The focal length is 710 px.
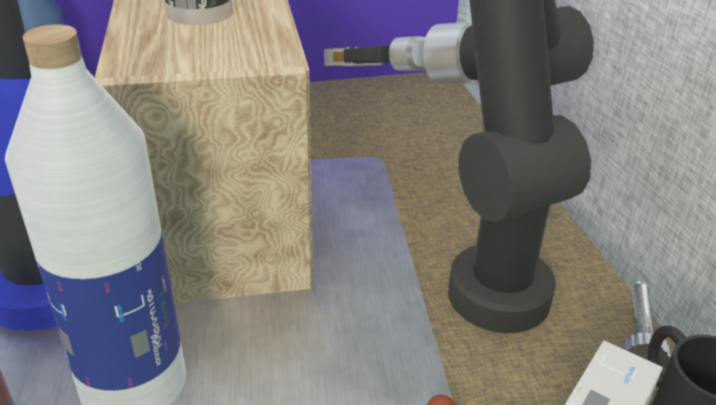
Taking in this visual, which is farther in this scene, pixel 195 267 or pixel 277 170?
pixel 195 267

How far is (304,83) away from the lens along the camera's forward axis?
57.5 centimetres

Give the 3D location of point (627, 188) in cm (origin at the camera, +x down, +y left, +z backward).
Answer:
(-1.7, -32.7, -86.0)

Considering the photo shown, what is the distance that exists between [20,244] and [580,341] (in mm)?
510

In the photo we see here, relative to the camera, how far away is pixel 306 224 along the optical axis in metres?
0.658

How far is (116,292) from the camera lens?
19.47 inches

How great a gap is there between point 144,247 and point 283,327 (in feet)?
0.663

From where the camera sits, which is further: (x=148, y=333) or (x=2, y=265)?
(x=2, y=265)

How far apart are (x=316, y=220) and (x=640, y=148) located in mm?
385

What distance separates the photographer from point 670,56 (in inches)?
29.69

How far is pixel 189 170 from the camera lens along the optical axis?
60.2 cm

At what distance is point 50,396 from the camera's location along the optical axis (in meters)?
0.591

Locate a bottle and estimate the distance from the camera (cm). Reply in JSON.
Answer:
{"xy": [94, 229], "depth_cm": 46.0}

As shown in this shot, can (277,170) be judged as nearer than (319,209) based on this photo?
Yes

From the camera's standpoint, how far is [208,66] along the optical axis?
1.896 ft

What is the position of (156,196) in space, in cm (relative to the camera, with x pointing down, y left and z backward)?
(-0.5, 17.3, -61.0)

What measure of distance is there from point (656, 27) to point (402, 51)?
11.02 inches

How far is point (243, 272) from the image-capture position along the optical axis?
677 millimetres
